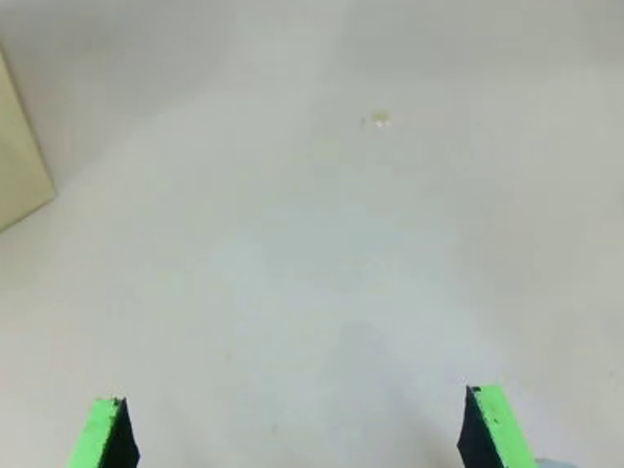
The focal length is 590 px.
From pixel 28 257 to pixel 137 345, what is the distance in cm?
7.4

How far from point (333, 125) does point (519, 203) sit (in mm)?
97

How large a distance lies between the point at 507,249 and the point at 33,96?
0.26 m

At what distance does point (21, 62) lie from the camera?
31.1cm

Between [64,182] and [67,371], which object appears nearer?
[67,371]

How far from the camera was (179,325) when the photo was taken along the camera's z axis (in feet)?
0.82

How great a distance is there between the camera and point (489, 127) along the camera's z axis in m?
0.28

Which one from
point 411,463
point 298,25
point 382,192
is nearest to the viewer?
point 411,463

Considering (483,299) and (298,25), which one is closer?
(483,299)

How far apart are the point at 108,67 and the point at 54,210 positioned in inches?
3.48

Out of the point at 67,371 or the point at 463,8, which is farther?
the point at 463,8

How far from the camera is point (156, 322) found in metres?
0.25

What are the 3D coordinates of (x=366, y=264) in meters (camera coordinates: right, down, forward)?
(0.024, 0.013, 0.260)

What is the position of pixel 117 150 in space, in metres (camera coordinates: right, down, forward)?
(-0.097, -0.043, 0.285)

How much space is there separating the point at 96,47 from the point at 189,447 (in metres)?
0.22

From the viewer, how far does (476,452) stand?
13.0 centimetres

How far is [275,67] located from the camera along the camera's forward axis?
0.989 ft

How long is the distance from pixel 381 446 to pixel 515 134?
0.539 ft

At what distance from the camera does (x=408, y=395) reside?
238 millimetres

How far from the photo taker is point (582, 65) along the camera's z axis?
0.986ft

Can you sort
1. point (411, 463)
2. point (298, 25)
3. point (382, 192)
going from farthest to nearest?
point (298, 25)
point (382, 192)
point (411, 463)

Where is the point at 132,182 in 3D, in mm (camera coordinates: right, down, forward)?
(-87, -25, 278)

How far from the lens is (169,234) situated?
0.877 feet
